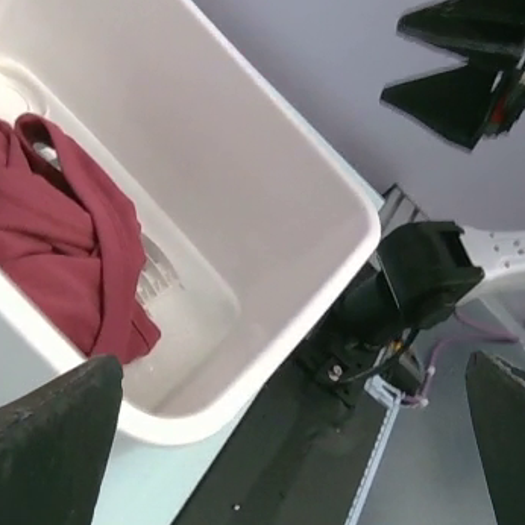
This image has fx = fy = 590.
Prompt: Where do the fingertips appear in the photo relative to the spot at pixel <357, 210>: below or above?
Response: The fingertips appear below the spot at pixel <357, 210> in the photo.

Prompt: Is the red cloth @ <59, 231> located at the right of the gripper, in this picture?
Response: No.

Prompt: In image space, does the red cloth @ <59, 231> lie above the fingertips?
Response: Yes.

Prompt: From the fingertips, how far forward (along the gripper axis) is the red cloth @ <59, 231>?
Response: Along the gripper's pointing direction, the red cloth @ <59, 231> lies ahead of the fingertips by 17.8 cm.

